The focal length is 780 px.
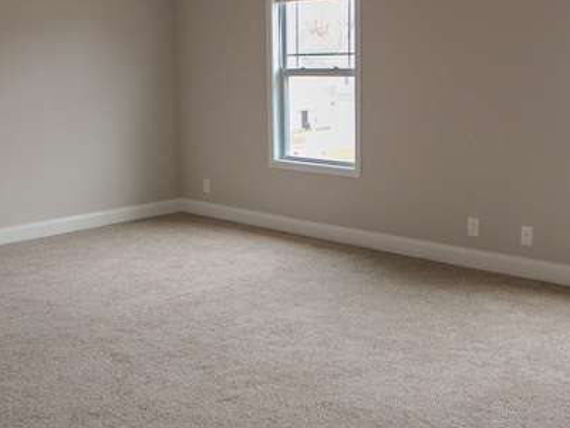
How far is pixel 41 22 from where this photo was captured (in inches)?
237

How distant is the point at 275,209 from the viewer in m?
6.31

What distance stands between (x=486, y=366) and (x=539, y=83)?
189 centimetres

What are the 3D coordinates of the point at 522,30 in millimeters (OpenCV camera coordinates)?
(1408, -1089, 4559)

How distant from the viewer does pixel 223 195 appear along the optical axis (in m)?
6.72

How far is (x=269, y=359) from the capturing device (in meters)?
3.66

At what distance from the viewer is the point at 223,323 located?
13.7ft

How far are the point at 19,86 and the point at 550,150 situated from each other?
385 centimetres

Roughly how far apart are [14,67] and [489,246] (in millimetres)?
3671

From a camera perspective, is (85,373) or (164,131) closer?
(85,373)

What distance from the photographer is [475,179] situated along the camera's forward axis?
16.3 ft

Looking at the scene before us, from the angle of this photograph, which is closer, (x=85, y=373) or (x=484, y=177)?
(x=85, y=373)

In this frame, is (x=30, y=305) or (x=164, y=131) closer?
(x=30, y=305)

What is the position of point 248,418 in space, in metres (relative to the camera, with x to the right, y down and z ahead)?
(-0.14, 0.80, 3.07)

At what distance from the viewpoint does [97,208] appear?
6.56 metres

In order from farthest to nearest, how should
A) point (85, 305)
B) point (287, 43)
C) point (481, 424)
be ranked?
point (287, 43) → point (85, 305) → point (481, 424)

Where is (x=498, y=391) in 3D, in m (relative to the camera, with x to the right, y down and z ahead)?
(0.89, 0.74, 3.23)

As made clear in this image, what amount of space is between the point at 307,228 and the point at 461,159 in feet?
4.86

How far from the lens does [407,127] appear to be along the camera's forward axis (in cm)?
527

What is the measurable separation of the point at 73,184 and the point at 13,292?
1.72 m

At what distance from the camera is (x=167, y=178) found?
700 cm

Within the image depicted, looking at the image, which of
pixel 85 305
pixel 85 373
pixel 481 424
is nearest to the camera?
pixel 481 424

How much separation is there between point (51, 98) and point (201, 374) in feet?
11.2
